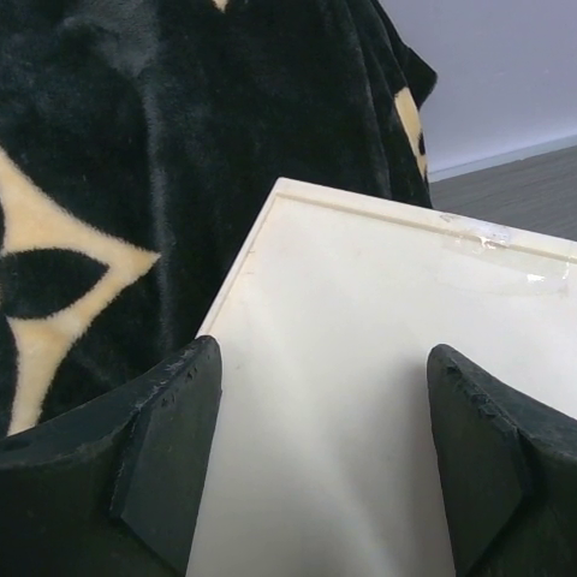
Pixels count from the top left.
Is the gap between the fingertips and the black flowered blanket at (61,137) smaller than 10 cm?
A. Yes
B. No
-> B.
